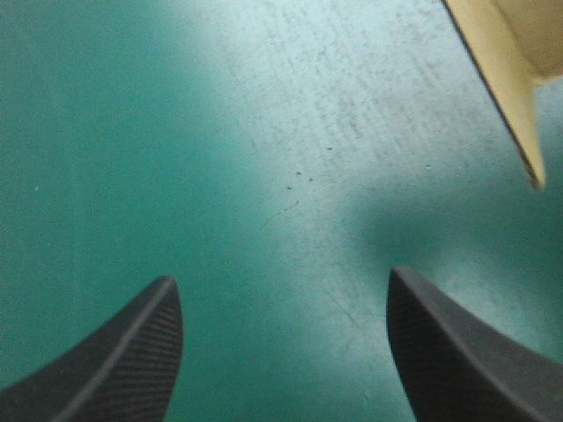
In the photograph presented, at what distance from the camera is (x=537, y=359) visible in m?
0.074

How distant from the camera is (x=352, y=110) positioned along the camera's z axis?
332mm

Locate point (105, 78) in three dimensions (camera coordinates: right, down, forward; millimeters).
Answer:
(-156, -100, 396)

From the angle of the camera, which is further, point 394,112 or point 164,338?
point 394,112

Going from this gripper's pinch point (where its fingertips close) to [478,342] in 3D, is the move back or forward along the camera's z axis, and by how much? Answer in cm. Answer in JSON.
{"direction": "back", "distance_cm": 4.0}

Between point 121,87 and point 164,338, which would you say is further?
point 121,87

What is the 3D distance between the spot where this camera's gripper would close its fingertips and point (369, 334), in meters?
0.159

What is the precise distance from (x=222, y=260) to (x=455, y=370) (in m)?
0.230

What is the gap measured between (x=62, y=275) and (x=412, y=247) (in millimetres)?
244

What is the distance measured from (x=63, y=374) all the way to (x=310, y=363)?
20.7 centimetres

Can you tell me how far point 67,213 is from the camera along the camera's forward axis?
1.111ft

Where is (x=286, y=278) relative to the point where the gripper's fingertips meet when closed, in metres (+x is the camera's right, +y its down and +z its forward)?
(0.004, 0.027, 0.164)

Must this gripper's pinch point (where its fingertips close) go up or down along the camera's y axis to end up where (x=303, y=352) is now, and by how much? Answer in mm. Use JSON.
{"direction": "down", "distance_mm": 66}

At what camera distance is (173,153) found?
345mm

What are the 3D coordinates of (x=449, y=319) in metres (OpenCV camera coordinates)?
(0.034, 0.026, 0.088)

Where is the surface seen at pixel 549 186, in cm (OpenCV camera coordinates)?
(17.2, -0.2, 27.9)

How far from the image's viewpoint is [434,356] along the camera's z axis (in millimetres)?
89

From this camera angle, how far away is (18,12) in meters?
0.460

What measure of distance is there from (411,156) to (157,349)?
247 mm

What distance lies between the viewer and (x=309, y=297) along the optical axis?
0.276 m

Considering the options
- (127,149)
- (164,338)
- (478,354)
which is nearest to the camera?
(478,354)

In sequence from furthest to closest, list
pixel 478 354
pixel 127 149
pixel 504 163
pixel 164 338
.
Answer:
pixel 127 149
pixel 504 163
pixel 164 338
pixel 478 354

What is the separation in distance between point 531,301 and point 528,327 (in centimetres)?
1.5

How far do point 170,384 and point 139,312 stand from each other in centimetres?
2.6

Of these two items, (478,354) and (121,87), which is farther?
(121,87)

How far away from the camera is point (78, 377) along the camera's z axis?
0.235 feet

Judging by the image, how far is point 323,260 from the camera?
28.4 cm
